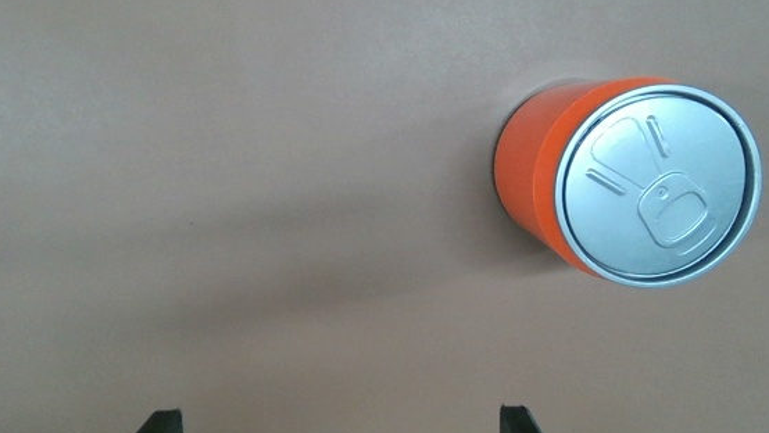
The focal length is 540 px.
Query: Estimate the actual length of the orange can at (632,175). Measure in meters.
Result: Approximately 0.242 m.
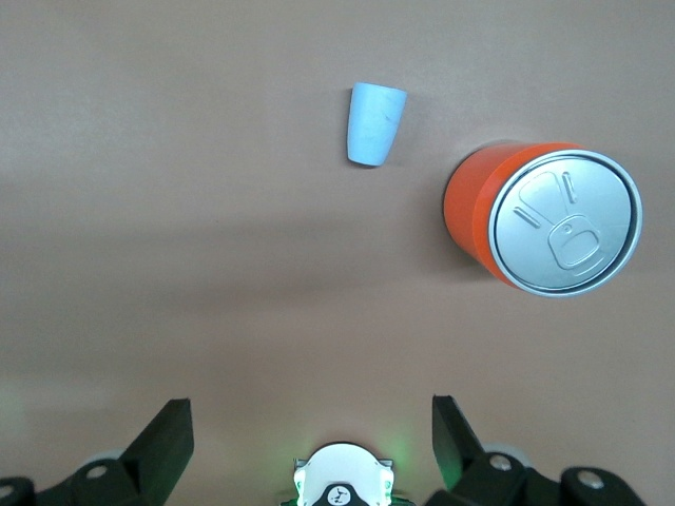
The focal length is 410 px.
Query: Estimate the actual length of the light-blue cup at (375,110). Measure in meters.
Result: Approximately 0.108 m.
